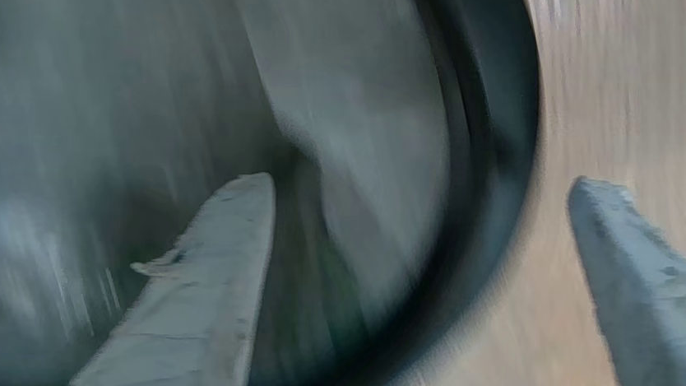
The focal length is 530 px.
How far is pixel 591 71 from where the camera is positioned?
465 millimetres

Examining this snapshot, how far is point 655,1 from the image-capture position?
442 mm

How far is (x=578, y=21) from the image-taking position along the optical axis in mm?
442

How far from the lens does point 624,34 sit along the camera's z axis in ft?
1.49

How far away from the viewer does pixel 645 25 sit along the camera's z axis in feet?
1.48

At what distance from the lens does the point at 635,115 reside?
1.623ft

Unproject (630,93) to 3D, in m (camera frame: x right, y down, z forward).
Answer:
(0.267, -0.092, 0.482)

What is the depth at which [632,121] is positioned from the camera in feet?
1.63

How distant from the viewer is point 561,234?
22.26 inches

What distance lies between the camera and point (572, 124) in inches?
19.28
